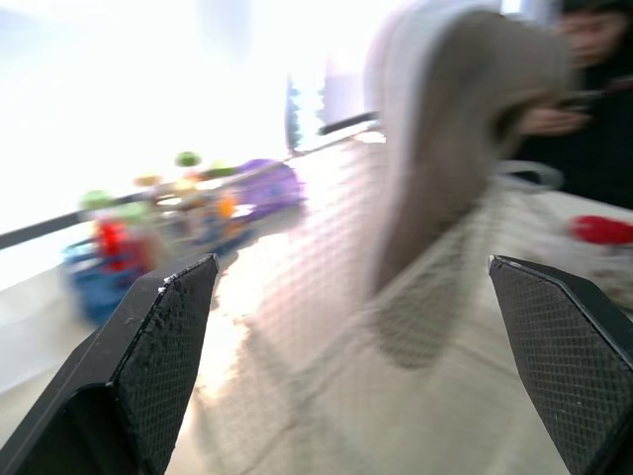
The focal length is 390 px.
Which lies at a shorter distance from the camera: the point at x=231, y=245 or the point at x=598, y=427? The point at x=598, y=427 is closest.
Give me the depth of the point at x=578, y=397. Looks like 69mm.
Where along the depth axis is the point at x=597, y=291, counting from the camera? I'd say 74mm.
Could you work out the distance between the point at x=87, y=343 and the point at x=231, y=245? 458mm or so.
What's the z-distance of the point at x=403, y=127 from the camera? Maybe 242mm.
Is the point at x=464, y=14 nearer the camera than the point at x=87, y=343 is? no
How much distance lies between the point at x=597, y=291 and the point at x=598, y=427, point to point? My estimate is 24mm.
